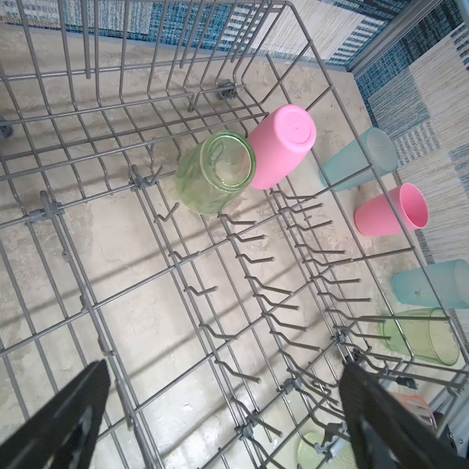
To approach the cup from its side facing away from the gripper, should you come in from the left or right, in the camera's view?
Answer:
right
If a conveyor moved the cup sideways until it reached the gripper, would it carry the cup left or right in the camera image?
Answer:
left
